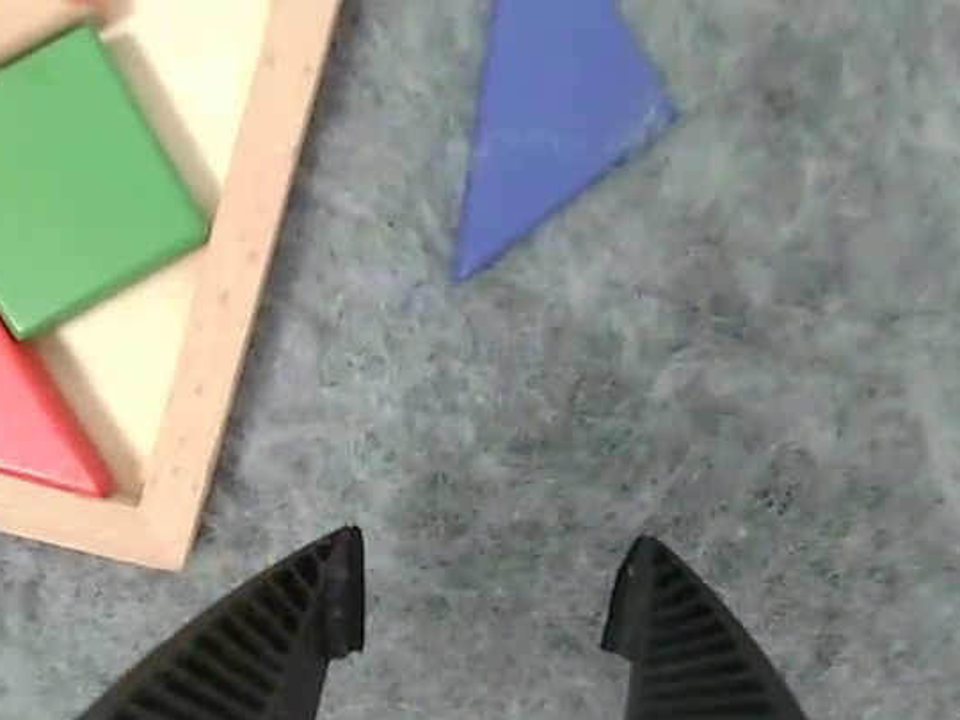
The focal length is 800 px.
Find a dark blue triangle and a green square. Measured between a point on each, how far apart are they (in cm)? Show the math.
Dark blue triangle: at (555, 105), depth ≈ 14.2 cm
Green square: at (47, 178), depth ≈ 13.0 cm
Offset in the image plane ≈ 8.6 cm
Depth offset = 14.2 − 13.0 = 1.2 cm
Total distance = √(offset in the image plane² + depth offset²) = √(8.6² + 1.2²) = 8.7 cm
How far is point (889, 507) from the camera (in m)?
0.166
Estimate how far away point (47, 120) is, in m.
0.129
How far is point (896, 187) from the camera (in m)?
0.157
